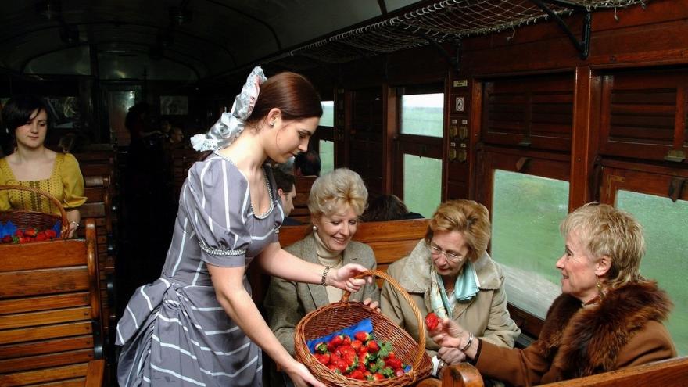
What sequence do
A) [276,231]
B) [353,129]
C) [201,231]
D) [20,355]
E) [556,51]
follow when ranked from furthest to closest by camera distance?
[353,129], [556,51], [20,355], [276,231], [201,231]

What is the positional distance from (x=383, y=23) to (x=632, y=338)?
3.35m

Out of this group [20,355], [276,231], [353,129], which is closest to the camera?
[276,231]

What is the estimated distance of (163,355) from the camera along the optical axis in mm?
2039

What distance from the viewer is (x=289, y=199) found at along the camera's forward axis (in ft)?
13.5

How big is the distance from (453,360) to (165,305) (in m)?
1.20

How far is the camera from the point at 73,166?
4004 millimetres

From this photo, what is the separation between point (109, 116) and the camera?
18.6 meters

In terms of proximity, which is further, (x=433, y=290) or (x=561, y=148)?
(x=561, y=148)

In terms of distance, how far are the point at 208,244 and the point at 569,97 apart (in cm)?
262

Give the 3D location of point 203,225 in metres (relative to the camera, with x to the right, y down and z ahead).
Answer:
(-0.45, 0.10, 1.85)

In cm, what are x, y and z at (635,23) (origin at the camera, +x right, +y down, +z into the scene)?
(149, -87, 295)

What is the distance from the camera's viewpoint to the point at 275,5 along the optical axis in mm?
8727

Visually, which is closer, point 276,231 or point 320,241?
point 276,231

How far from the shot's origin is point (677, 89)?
283 centimetres

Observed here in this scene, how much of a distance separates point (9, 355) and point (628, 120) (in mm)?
3416

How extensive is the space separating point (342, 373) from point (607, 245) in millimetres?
1061

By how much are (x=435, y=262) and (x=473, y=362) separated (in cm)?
61

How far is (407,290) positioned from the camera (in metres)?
2.89

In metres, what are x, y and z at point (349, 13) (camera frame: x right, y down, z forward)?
(0.07, -2.15, 6.92)

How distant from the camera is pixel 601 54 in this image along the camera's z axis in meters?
3.17

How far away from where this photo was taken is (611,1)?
9.80 ft
